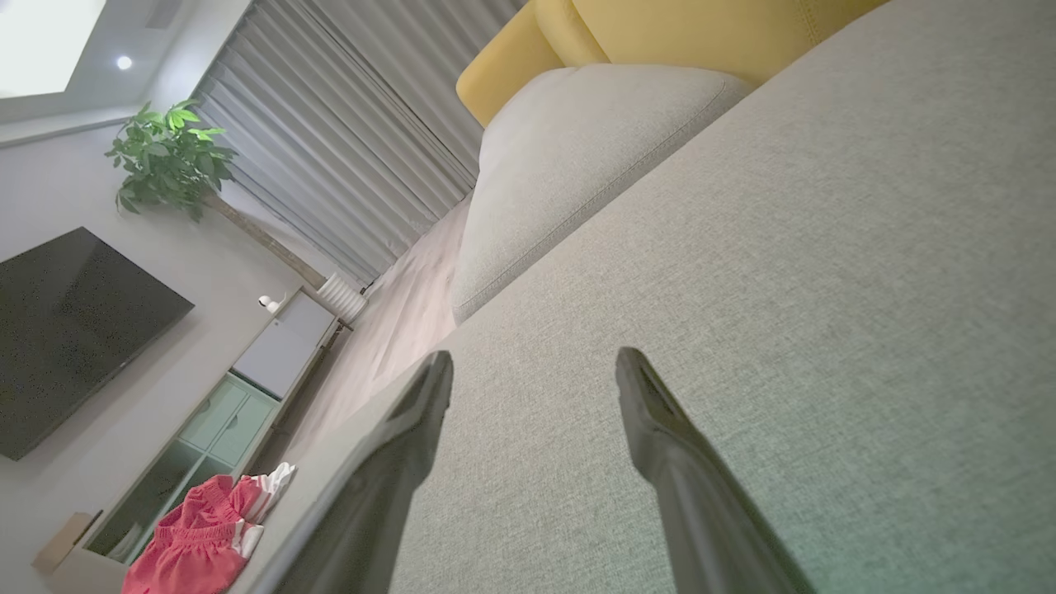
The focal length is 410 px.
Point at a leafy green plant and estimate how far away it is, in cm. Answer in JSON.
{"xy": [164, 157], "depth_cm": 253.7}
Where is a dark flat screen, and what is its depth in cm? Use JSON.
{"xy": [73, 331], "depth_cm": 190.8}
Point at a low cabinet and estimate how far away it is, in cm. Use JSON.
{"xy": [214, 429], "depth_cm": 195.2}
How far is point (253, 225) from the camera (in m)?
3.11
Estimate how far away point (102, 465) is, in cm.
179.2
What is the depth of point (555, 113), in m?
0.98
